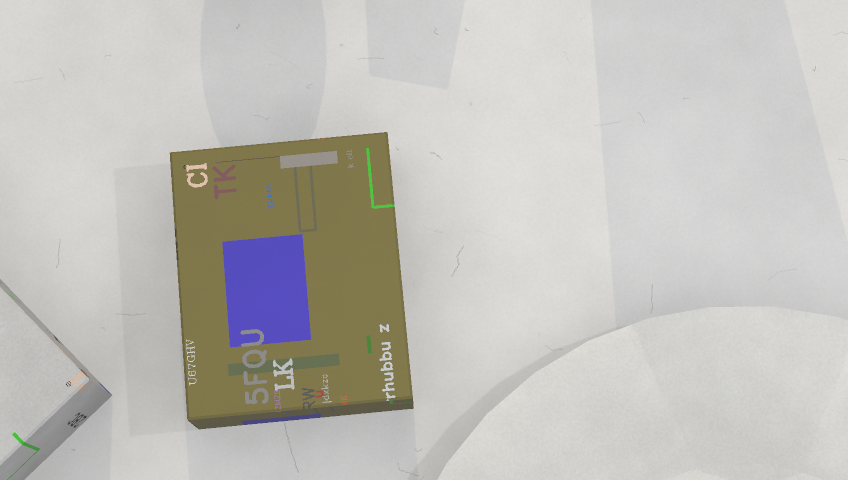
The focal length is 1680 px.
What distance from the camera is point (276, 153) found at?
0.548 meters

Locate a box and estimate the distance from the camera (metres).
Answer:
(289,281), 0.539 metres

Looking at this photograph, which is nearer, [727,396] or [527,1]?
[727,396]

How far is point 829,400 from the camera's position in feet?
1.795

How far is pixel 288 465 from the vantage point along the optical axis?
0.555m

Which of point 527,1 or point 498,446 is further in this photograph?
point 527,1

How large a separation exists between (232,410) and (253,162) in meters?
0.081

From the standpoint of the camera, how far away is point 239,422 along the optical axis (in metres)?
0.549

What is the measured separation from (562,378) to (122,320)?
0.488ft

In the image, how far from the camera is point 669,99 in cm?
58.1

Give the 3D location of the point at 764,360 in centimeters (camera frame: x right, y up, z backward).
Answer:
(11.1, -3.9, -54.8)

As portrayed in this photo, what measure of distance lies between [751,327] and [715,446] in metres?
0.041

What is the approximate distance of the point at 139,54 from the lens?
1.922 ft

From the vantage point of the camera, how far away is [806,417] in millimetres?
548

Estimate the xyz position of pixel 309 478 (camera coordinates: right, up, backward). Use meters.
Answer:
(-0.038, -0.078, -0.554)

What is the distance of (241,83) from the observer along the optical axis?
1.914 ft
